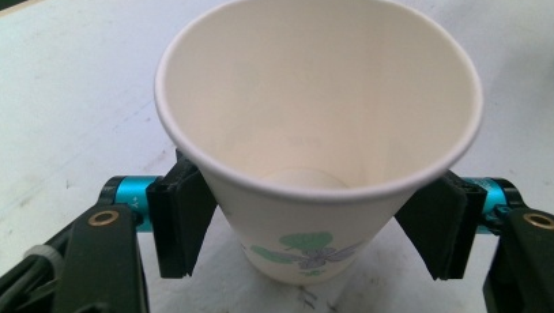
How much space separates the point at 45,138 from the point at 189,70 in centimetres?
14.8

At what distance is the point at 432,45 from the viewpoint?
0.07m

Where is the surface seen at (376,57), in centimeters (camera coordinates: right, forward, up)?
(2.6, 7.8, 2.6)

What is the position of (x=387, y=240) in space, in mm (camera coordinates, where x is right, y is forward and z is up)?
(46, 124, -35)

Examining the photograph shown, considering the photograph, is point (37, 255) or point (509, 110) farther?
point (509, 110)

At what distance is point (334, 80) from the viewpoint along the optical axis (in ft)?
0.29

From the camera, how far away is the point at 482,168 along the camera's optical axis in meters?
0.14

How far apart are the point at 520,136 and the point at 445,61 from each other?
0.437ft

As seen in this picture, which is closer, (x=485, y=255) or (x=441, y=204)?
(x=441, y=204)

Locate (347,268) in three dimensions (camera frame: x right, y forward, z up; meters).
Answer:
(0.028, 0.117, -0.044)

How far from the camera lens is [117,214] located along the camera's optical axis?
0.215 ft

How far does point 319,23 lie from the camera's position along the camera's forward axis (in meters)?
0.08

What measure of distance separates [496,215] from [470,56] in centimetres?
17.7

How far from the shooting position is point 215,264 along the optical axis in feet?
0.39

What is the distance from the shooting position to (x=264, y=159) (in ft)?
0.36

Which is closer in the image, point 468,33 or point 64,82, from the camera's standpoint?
point 64,82

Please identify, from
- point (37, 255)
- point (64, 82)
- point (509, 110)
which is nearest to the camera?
point (37, 255)

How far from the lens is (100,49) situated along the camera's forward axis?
0.721ft

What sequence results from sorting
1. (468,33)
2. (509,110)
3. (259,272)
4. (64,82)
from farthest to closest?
(468,33)
(64,82)
(509,110)
(259,272)

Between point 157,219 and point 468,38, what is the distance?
0.801ft

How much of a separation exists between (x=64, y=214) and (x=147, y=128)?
0.06 metres

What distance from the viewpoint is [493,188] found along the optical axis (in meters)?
0.07

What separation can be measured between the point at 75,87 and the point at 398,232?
211mm
